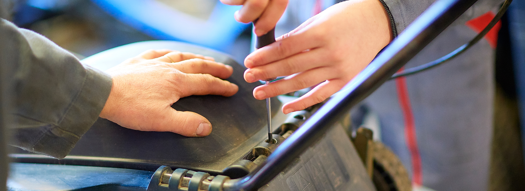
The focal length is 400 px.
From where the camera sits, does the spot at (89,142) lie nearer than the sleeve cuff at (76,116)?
no
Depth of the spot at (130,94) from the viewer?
approximately 48.6 cm
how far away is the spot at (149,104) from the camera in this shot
approximately 49.0 cm
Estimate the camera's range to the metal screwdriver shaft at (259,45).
approximately 45.4 cm
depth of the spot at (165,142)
approximately 50.3 cm
